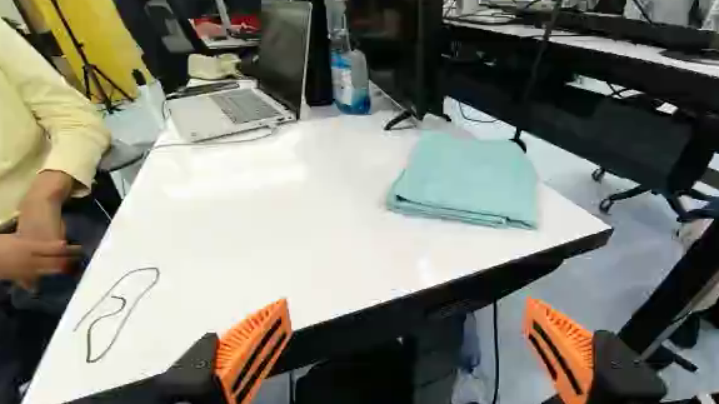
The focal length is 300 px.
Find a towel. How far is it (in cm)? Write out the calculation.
Pixel: (468, 179)
Endpoints: (402, 171), (535, 188)
Apparent span = √((535 - 402)² + (188 - 171)²) = 134 px
Real span ≈ 18.9 cm
Depth = focal length × real span / apparent span = 300 × 18.9 / 134 = 42.3 cm
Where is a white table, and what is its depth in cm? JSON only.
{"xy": [279, 229], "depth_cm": 36.2}
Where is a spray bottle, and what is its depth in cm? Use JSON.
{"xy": [350, 74], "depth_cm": 65.0}
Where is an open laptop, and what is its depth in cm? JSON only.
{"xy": [243, 105], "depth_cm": 70.5}
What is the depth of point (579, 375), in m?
0.122
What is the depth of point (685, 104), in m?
0.355
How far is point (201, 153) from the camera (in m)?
0.530
